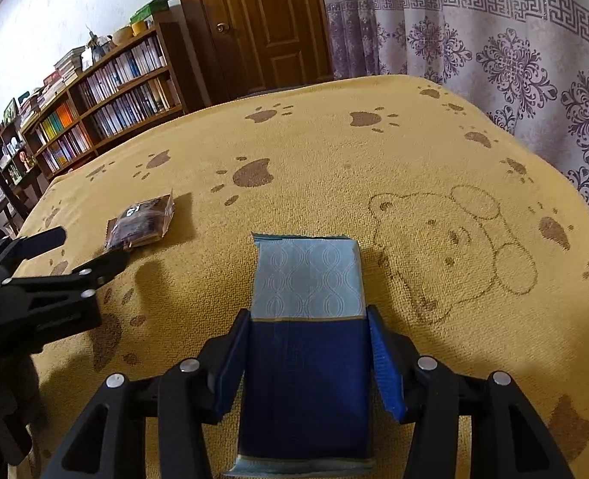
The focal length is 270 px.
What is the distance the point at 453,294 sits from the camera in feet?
0.386

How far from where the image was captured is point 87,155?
1.414m

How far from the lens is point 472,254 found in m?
0.130

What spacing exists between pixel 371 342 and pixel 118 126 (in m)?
1.910

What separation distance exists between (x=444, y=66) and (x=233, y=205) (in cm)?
49.5

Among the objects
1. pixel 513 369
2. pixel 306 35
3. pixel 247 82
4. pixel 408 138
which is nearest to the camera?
pixel 513 369

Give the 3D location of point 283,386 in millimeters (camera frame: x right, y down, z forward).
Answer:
(-5, 56, 90)

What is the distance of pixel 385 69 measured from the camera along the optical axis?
741 millimetres

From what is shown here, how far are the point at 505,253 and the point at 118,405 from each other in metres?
0.197

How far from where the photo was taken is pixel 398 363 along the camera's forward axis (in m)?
0.074

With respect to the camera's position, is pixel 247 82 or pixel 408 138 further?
pixel 247 82

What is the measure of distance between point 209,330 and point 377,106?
0.298 metres

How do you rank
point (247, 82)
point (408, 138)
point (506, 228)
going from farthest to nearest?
point (247, 82)
point (408, 138)
point (506, 228)

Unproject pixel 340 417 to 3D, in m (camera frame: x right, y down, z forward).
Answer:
(0.016, 0.065, 0.080)

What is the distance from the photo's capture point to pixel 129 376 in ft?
0.391

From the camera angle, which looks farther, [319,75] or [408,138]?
[319,75]

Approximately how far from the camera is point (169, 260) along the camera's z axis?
17.4cm

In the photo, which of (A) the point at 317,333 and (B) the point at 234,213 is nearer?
(A) the point at 317,333

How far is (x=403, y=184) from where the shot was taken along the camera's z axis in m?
0.180

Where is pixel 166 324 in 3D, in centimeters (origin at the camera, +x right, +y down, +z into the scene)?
(-7.7, 5.0, 13.9)

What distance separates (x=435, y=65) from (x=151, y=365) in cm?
83.3

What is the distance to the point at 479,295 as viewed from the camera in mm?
113

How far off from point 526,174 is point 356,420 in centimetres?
24.0
